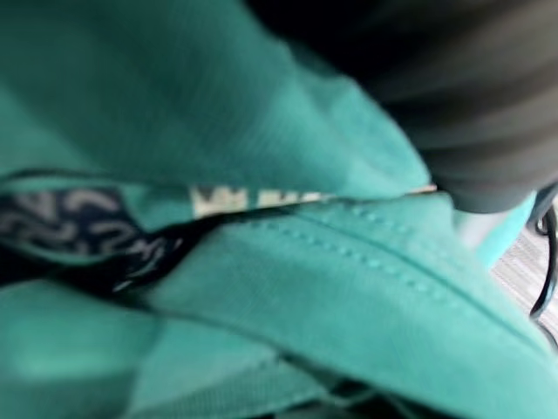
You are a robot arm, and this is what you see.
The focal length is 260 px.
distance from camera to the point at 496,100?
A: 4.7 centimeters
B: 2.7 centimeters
A
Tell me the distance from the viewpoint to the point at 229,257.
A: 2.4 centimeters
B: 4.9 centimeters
B
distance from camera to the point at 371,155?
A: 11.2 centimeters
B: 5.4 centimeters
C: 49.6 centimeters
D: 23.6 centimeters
B
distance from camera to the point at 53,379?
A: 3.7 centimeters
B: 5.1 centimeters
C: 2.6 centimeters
A
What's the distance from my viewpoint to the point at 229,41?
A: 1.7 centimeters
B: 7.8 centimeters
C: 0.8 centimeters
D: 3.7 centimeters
D
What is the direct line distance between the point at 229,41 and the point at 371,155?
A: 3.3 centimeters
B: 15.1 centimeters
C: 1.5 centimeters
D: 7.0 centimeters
A
